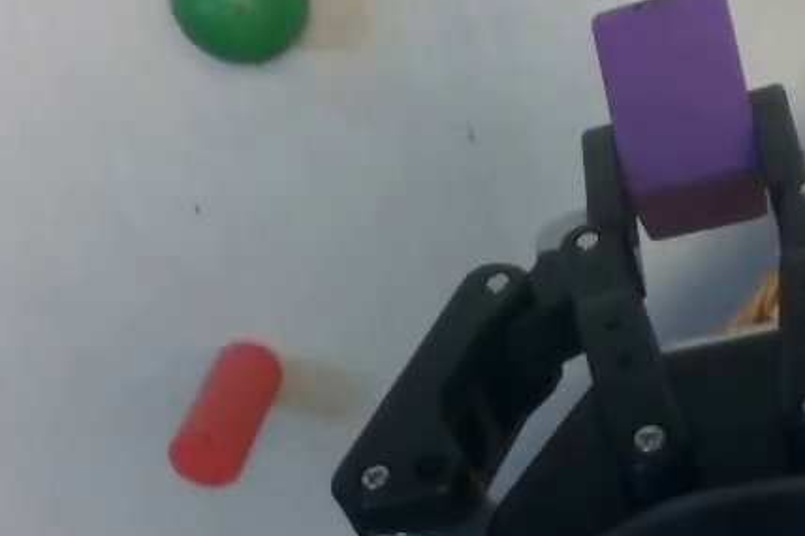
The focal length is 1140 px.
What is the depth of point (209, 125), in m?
0.43
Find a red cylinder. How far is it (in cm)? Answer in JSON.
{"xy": [211, 446], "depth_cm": 44.3}
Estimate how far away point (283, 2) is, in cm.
37.2
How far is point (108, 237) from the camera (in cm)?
46.2
